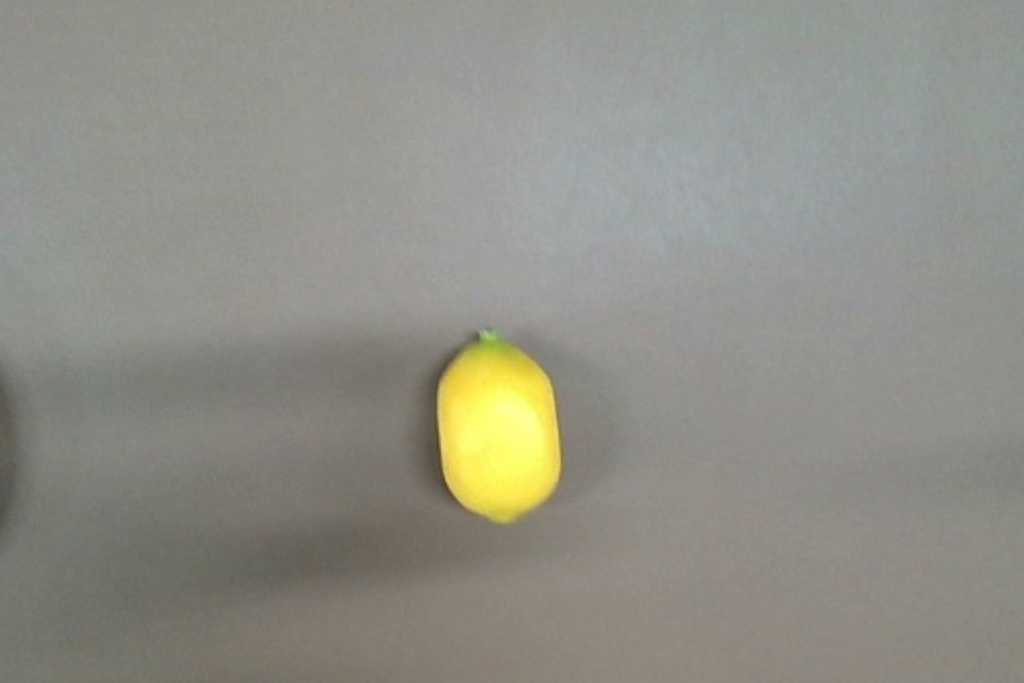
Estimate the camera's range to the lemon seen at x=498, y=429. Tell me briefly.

Looking through the camera, the lemon seen at x=498, y=429 is about 35.9 cm away.

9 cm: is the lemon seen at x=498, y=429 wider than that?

no

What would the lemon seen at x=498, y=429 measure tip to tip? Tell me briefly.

The object referred to as the lemon seen at x=498, y=429 is roughly 9.4 cm long.

